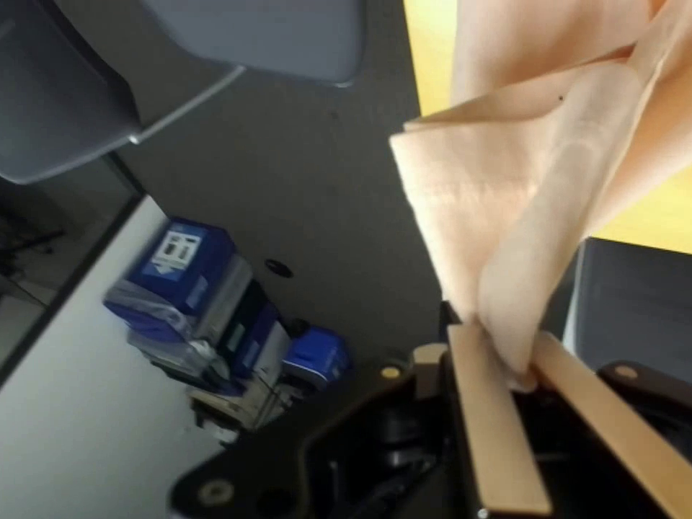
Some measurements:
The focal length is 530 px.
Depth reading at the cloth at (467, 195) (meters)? The cloth at (467, 195) sits about 0.15 m away.
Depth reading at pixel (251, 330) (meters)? Pixel (251, 330) sits about 4.55 m away.
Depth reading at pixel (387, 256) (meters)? Pixel (387, 256) sits about 3.17 m away.
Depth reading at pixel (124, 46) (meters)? Pixel (124, 46) sits about 2.62 m away.
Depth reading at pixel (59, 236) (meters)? Pixel (59, 236) sits about 5.39 m away.
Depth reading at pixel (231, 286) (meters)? Pixel (231, 286) sits about 4.21 m away.
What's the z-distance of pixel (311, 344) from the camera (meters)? Roughly 4.79 m.
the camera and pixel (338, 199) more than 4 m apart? no
